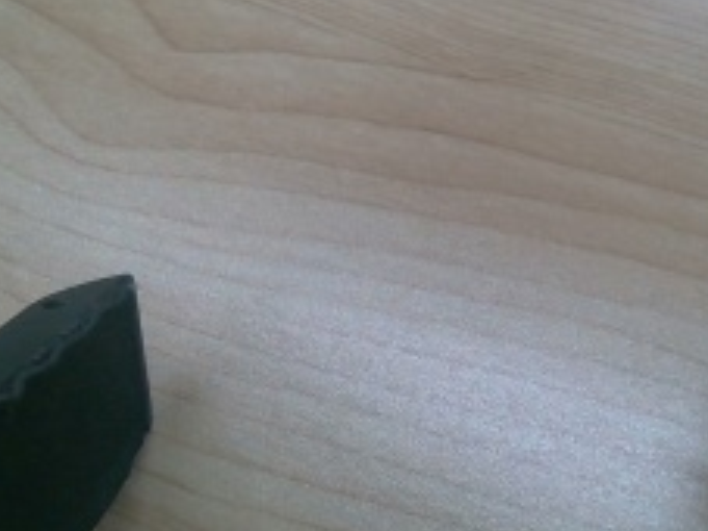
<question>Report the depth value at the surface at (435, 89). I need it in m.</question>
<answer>0.124 m</answer>
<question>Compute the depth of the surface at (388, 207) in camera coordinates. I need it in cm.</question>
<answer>11.3 cm</answer>
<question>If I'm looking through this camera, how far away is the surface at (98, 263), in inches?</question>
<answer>4.4 in</answer>
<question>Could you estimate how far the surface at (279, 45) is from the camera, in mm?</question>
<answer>131 mm</answer>
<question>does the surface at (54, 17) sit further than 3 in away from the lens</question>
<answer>yes</answer>
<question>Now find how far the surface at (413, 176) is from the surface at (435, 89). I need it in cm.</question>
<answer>2.0 cm</answer>
